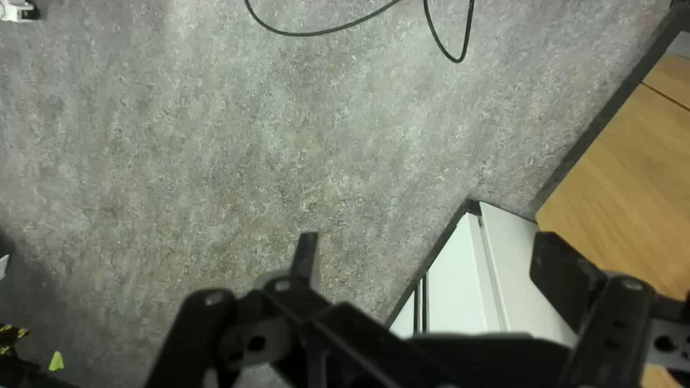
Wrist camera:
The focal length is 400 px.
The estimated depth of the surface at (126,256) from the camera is 76.1 in.
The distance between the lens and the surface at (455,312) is 41.8 in.
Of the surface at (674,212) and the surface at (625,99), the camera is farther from the surface at (625,99).
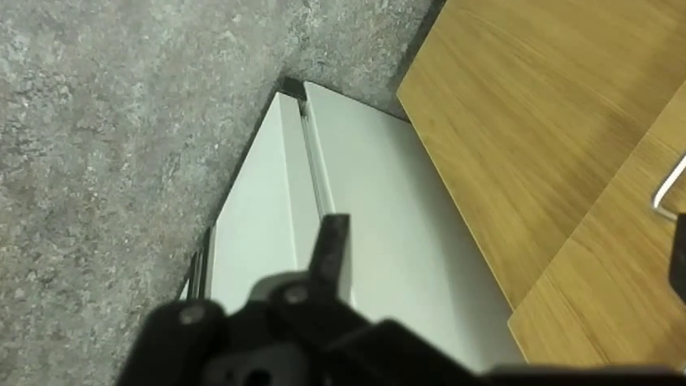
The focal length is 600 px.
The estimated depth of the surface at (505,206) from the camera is 24.6 in.
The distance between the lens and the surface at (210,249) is 42.1 in.
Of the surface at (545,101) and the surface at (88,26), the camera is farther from the surface at (88,26).
